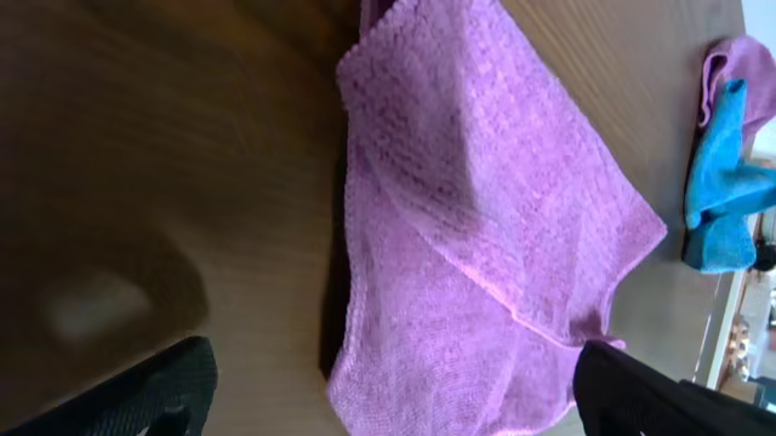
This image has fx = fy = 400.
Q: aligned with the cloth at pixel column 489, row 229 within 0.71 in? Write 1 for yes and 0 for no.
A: 0
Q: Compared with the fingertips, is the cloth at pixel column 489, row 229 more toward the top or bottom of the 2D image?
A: Top.
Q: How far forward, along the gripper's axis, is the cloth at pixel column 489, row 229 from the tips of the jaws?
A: Roughly 6.7 cm.
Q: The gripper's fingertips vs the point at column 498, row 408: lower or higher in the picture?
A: Higher.
